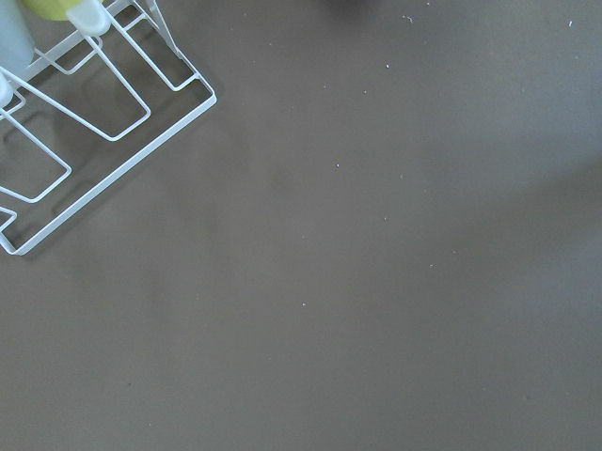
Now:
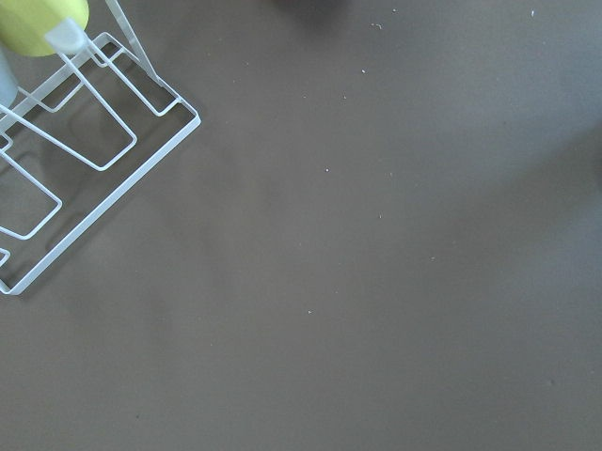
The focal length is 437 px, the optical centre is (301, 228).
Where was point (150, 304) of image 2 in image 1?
[150, 280]
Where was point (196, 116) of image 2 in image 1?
[212, 94]
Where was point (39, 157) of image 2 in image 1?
[52, 119]
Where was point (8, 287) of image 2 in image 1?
[14, 247]
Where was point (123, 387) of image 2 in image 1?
[118, 356]
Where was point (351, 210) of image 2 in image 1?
[356, 209]
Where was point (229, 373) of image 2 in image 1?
[221, 354]
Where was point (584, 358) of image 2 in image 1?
[562, 378]
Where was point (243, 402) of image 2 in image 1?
[230, 383]
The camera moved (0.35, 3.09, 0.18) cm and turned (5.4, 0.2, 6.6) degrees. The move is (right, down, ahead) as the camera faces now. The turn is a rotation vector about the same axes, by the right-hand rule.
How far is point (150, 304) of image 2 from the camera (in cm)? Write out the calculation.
In image 1: (150, 280)
Lens distortion: small
Without the rotation = (150, 280) rotated by (-5.4, -0.2, -6.6) degrees = (155, 340)
Shift in y = 340 − 304 = 36 px
Pixels from centre = 340 − 228 = 112 px
Depth = (focal length × move down − pixels from centre × move ahead) ÷ shift = (437 × 3.09 − 112 × 0.18) ÷ 36 = (1350.33 − 20.16) ÷ 36 = 1330.17 ÷ 36 = 36.9 cm
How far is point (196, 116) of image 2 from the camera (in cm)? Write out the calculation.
In image 1: (212, 94)
Lens distortion: small
Without the rotation = (212, 94) rotated by (-5.4, -0.2, -6.6) degrees = (200, 149)
Shift in y = 149 − 116 = 33 px
Pixels from centre = 149 − 228 = -79 px
Depth = (focal length × move down − pixels from centre × move ahead) ÷ shift = (437 × 3.09 − (-79) × 0.18) ÷ 33 = (1350.33 − (-14.22)) ÷ 33 = 1364.55 ÷ 33 = 41.4 cm
